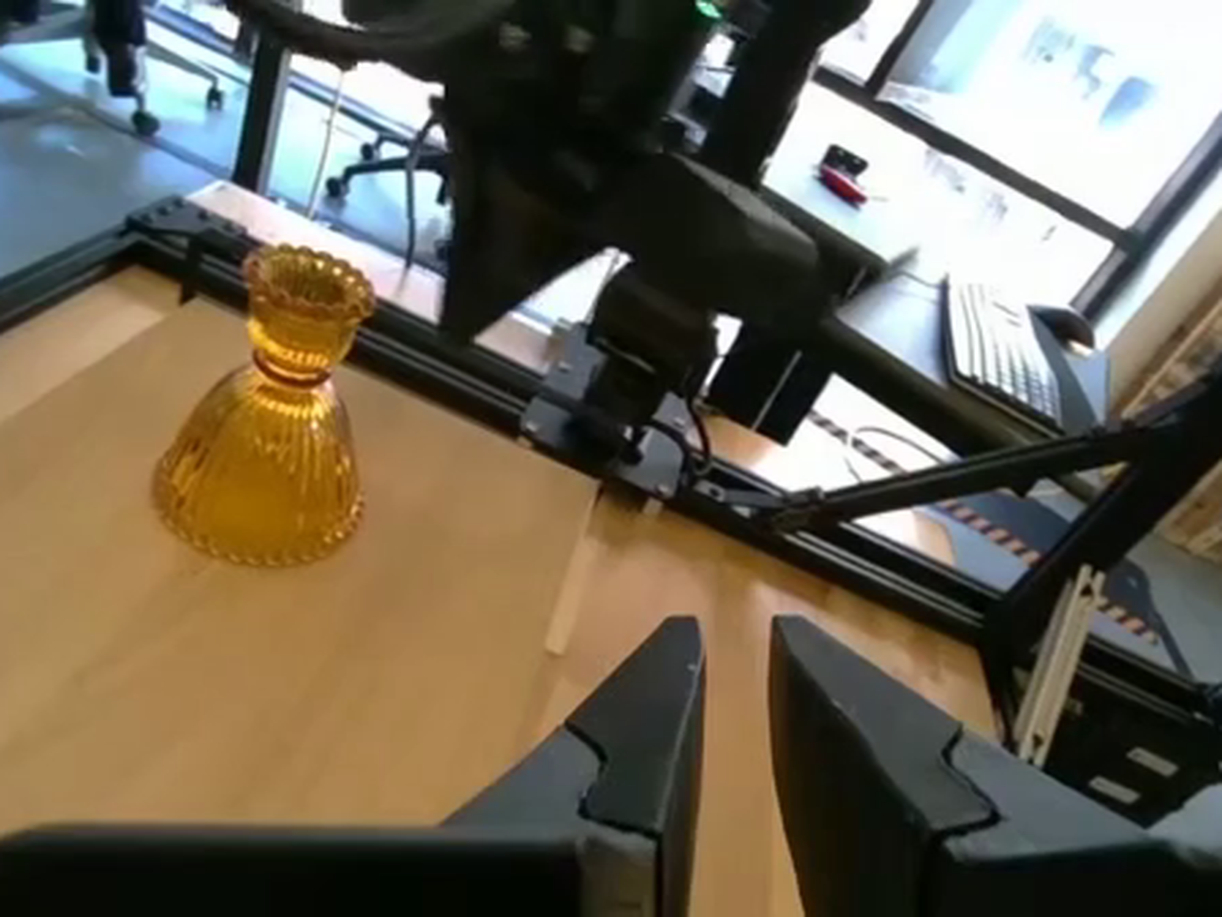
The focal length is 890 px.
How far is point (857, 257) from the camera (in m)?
0.974
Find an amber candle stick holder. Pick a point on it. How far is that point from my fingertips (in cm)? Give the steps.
Where the fingertips would meet: at (731, 654), depth ≈ 11.0 cm
Amber candle stick holder: at (255, 487), depth ≈ 28.8 cm
Forward = object depth − fingertip depth = 28.8 − 11.0 = 17.8 cm
Right of the fingertips ≈ -13.9 cm
Down from the fingertips ≈ -2.3 cm
Total distance = √(forward² + right² + down²) = √(17.8² + (-13.9)² + (-2.3)²) = 22.7 cm
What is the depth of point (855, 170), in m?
1.169
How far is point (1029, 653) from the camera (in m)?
0.695
